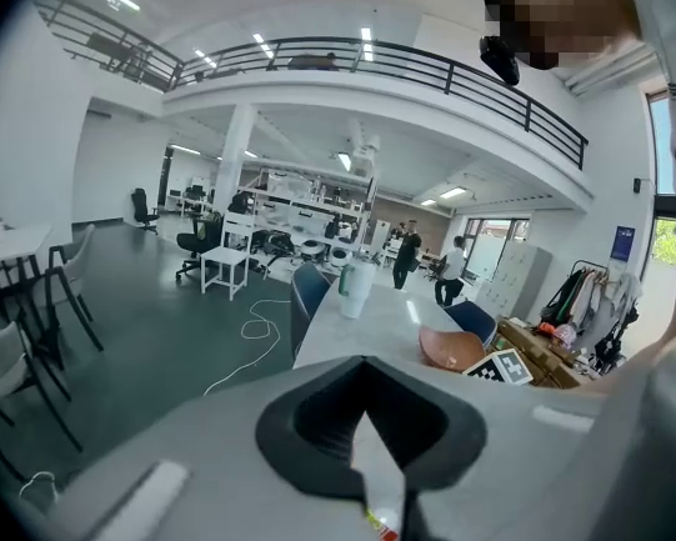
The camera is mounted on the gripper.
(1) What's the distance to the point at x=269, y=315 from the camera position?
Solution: 182.2 centimeters
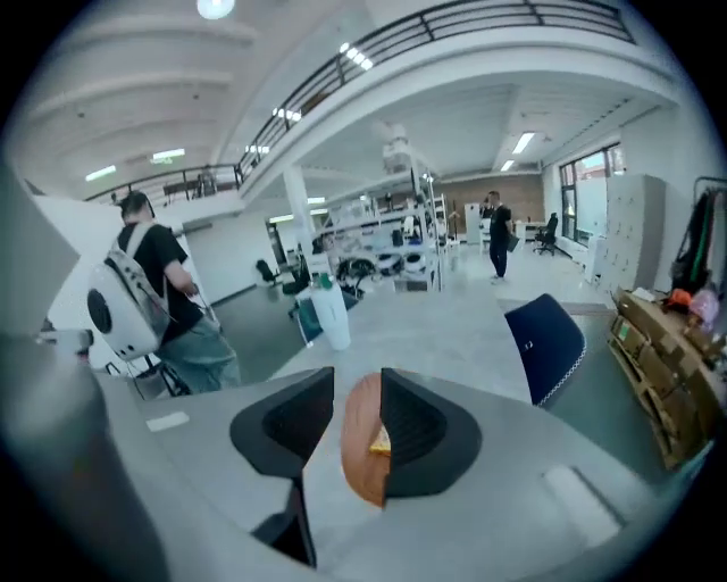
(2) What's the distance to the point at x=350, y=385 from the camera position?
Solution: 41.0 centimeters
